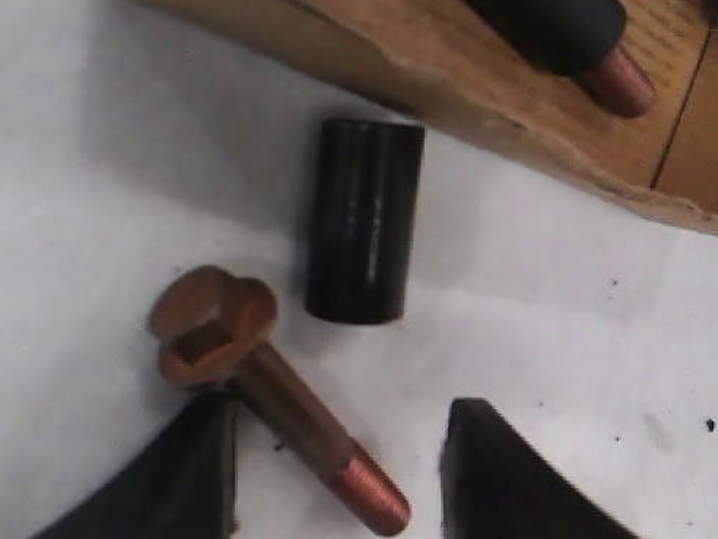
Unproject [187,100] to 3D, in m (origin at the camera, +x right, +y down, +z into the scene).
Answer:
(-0.026, -0.026, 0.109)

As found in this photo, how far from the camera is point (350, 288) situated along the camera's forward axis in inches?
4.62

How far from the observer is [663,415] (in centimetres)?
21.4

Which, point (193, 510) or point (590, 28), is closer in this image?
point (193, 510)

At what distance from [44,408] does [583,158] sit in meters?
0.089

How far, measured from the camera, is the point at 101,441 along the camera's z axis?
0.112 meters

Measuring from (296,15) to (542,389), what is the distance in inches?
4.88

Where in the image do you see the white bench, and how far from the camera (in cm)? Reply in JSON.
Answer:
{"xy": [44, 227], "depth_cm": 10.0}

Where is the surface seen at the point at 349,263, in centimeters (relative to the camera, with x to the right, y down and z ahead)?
(-0.2, -0.1, 11.7)

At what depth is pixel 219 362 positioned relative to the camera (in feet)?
0.340

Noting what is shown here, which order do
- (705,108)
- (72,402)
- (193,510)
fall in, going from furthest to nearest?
(705,108)
(72,402)
(193,510)

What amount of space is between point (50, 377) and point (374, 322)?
5.1 centimetres

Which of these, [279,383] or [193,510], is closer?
[193,510]

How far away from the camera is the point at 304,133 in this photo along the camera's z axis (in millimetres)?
122

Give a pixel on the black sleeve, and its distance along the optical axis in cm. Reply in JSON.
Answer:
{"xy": [364, 219], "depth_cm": 11.5}

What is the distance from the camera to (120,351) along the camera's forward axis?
11.1 cm

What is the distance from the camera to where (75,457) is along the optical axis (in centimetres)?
11.0

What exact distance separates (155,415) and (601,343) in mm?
119

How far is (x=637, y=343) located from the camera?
0.198m

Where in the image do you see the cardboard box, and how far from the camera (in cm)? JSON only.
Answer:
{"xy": [349, 37], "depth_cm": 8.2}
